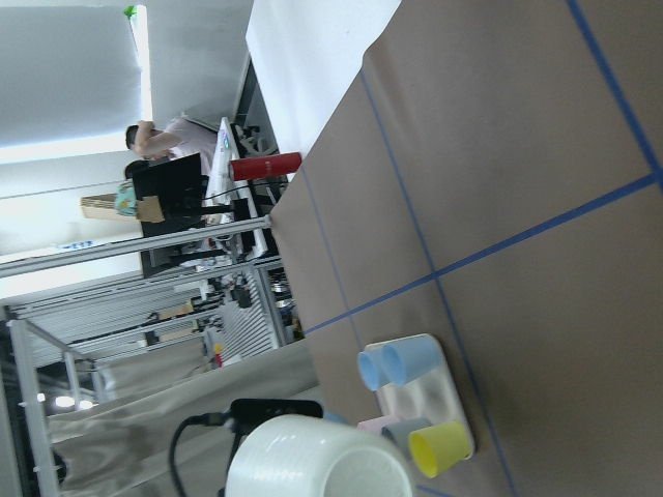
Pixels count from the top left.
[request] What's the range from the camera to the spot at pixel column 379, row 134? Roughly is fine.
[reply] Roughly 86 centimetres from the viewpoint.
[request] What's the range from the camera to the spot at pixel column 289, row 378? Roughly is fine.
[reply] Roughly 201 centimetres from the viewpoint.
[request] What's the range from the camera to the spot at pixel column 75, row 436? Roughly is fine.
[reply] Roughly 171 centimetres from the viewpoint.
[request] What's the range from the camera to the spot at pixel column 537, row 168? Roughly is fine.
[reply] Roughly 56 centimetres from the viewpoint.
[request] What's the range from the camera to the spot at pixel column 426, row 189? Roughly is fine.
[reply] Roughly 77 centimetres from the viewpoint.
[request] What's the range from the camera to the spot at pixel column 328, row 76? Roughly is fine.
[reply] Roughly 122 centimetres from the viewpoint.
